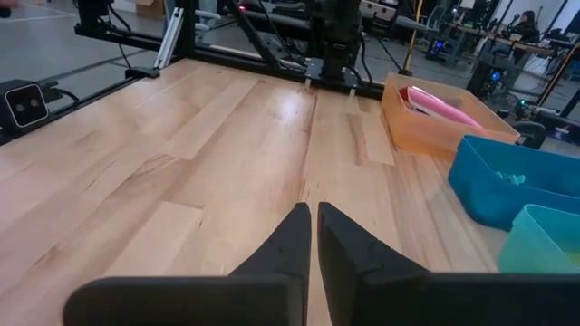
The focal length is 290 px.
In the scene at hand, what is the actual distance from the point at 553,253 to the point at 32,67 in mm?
3552

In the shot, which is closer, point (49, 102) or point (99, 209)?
point (99, 209)

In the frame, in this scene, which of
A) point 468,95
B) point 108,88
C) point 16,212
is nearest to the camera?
point 16,212

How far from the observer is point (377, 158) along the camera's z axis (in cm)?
45.1

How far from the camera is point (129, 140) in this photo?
1.230ft

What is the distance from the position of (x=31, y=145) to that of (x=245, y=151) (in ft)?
0.81

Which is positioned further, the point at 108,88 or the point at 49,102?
the point at 108,88

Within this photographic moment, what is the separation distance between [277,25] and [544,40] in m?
4.79

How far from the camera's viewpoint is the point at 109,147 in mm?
356

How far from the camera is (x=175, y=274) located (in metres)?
0.23

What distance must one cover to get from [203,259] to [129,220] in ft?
0.27

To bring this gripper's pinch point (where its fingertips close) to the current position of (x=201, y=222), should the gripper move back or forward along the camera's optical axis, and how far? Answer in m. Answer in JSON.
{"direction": "forward", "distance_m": 0.172}

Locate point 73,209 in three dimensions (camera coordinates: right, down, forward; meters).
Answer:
(-0.195, 0.041, 0.265)

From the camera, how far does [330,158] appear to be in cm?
42.8

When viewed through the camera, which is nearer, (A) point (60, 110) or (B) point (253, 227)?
(B) point (253, 227)

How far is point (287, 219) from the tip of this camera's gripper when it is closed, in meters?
0.03

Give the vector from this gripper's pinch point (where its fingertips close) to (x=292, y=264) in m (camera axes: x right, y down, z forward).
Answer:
(-0.010, 0.002, -0.048)

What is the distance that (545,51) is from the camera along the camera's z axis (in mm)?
3847

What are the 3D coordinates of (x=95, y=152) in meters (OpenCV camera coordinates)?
(-0.226, -0.015, 0.343)

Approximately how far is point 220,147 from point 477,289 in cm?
38.6

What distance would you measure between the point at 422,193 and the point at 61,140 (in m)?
0.46

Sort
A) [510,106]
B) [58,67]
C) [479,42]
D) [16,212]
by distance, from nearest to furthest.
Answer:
[16,212] → [58,67] → [510,106] → [479,42]

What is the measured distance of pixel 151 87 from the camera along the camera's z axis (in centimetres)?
53.1

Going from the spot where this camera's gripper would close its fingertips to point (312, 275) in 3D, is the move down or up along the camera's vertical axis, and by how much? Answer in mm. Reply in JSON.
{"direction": "down", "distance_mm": 77}

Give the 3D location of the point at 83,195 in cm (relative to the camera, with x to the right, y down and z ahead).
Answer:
(-19.7, 2.9, 28.2)

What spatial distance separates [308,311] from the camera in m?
0.23

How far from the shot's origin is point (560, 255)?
230 mm
